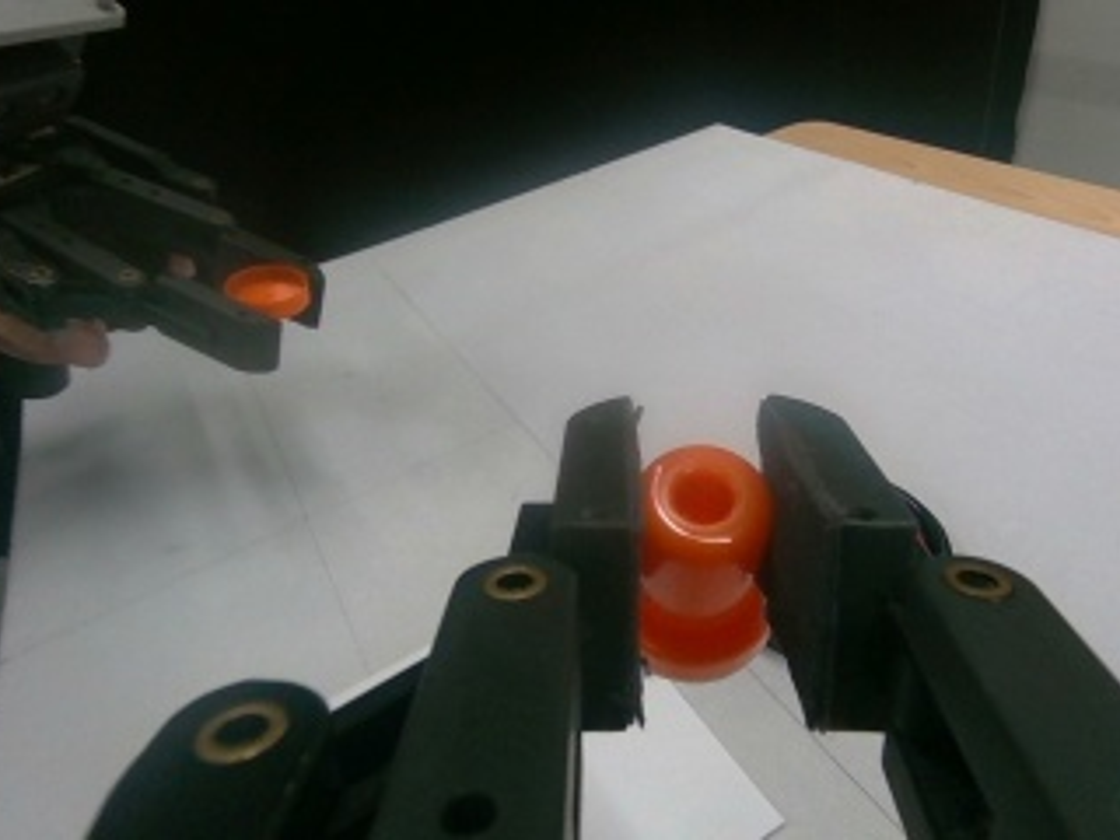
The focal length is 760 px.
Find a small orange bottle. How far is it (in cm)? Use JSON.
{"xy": [708, 498], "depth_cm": 9.4}
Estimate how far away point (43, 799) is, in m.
0.214
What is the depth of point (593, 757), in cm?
20.0
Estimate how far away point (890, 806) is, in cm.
18.1
